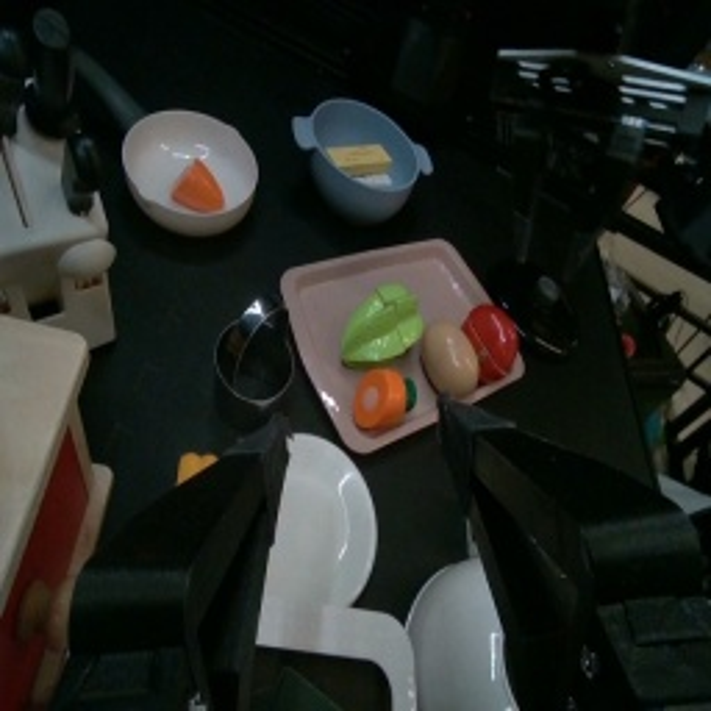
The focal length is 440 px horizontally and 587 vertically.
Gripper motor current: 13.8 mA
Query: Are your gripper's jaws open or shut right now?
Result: Open
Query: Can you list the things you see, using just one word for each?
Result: Bowls, tray, egg, carrot, toaster
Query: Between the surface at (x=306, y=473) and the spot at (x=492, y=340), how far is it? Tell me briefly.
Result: Estimated: 21.4 cm.
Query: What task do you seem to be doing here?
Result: I seem to be picking up or sorting toy food among the dishes on a dark table.
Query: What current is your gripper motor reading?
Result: My gripper motor current reads 13.8 mA.
